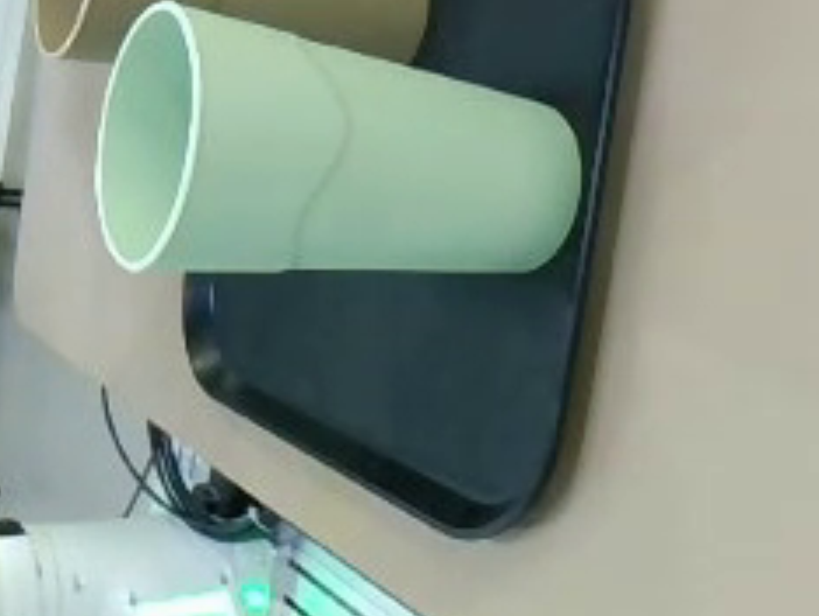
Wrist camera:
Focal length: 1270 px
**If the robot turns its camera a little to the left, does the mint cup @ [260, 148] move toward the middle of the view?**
yes

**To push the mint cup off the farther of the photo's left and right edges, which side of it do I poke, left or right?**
left

